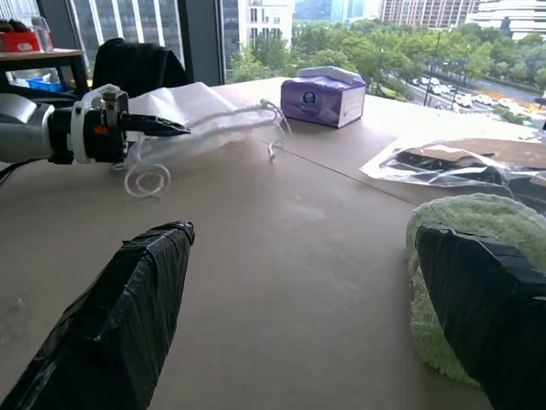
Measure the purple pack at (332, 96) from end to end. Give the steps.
Actual size ~ 14.3 cm
Opposite edges: (281, 86), (363, 102)
Size in pixels = sqrt((363 - 281)**2 + (102 - 86)**2) = 84 px
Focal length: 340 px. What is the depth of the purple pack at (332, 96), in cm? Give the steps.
Depth = focal length * actual size / size in pixels = 340 * 14.3 / 84 = 57.9 cm
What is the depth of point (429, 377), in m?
0.171
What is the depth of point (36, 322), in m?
0.206
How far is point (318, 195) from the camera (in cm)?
34.7
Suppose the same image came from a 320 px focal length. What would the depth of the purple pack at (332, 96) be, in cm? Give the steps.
Depth = focal length * actual size / size in pixels = 320 * 14.3 / 84 = 54.5 cm
